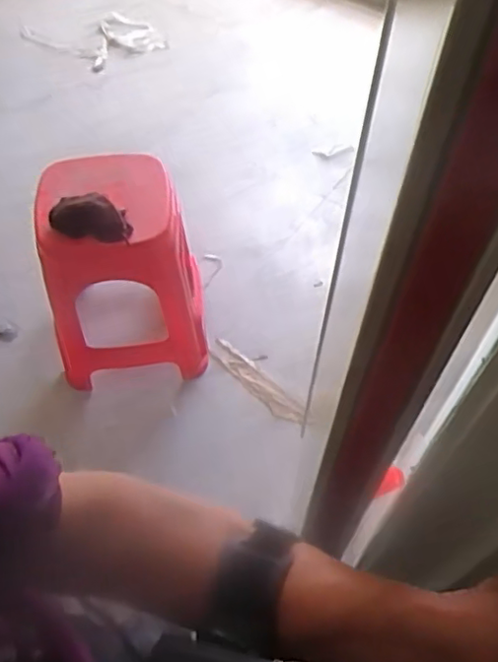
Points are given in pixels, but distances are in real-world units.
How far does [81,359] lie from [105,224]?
383 mm

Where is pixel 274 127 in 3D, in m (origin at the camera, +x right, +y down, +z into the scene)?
(0.083, -0.660, 1.997)

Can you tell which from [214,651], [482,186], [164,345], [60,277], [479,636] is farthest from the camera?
[164,345]

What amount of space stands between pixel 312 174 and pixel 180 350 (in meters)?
0.795

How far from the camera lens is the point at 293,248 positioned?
1727mm

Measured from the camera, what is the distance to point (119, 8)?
91.47 inches

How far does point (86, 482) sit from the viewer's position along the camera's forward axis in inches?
14.04

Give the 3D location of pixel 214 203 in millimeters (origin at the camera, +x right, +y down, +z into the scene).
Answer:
(-101, -373, 1804)

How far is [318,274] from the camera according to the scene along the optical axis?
1.675 meters

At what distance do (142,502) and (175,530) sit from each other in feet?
0.082

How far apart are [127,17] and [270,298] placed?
1.315m

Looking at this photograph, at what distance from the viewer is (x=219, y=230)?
5.789 feet

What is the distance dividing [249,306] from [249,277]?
3.45 inches

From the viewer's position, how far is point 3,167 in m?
1.947

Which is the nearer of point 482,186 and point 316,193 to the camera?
point 482,186

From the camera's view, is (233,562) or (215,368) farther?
(215,368)

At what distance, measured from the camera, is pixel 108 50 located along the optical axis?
214.7cm

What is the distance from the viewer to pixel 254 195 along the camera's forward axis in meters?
1.837

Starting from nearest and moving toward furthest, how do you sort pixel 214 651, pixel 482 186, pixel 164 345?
pixel 482 186 < pixel 214 651 < pixel 164 345

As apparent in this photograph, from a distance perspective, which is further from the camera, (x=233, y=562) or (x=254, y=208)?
(x=254, y=208)

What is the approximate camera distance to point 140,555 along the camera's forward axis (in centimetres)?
34.2

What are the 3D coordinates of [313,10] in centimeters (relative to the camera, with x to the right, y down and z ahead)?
(24.1, -120.6, 231.2)

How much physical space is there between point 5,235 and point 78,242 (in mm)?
667
